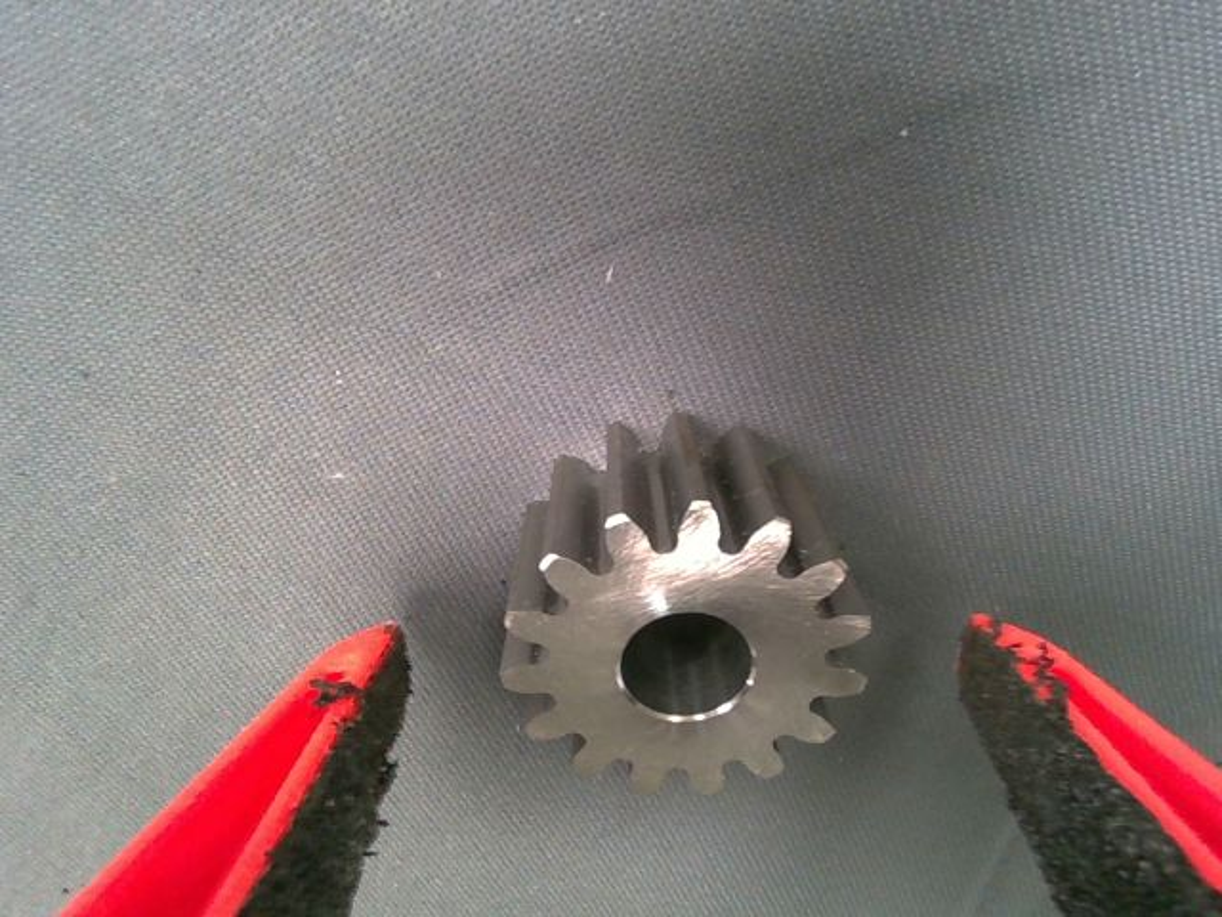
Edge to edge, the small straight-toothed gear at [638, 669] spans 1.7in.
